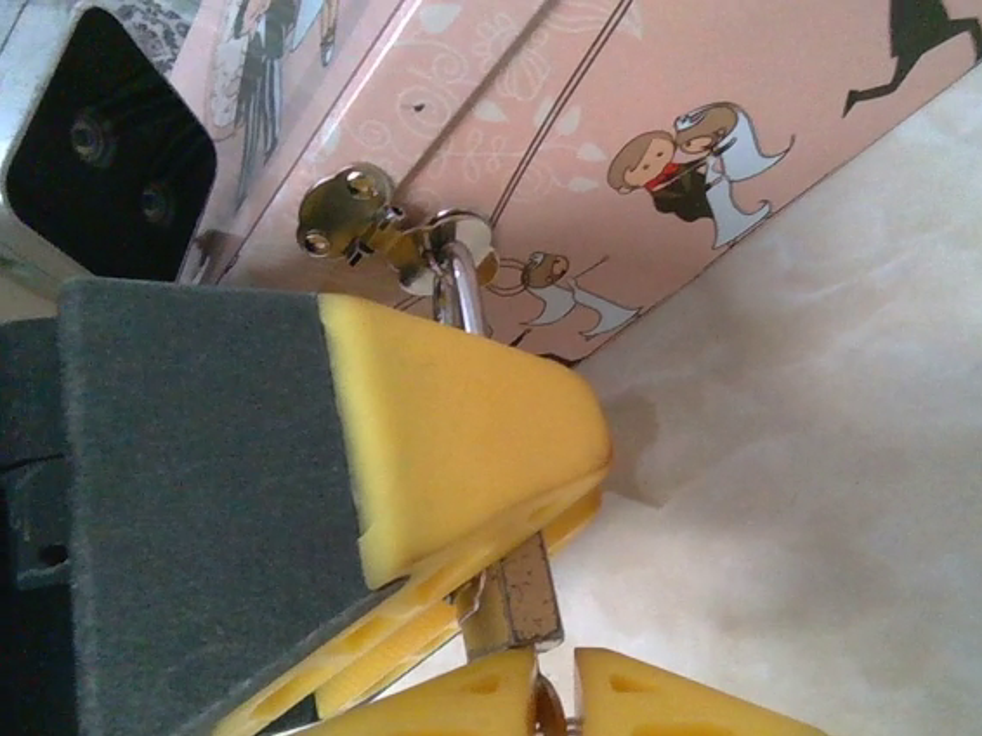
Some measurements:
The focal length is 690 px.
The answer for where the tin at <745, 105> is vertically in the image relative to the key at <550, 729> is up.
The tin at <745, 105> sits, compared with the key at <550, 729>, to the right in the photo.
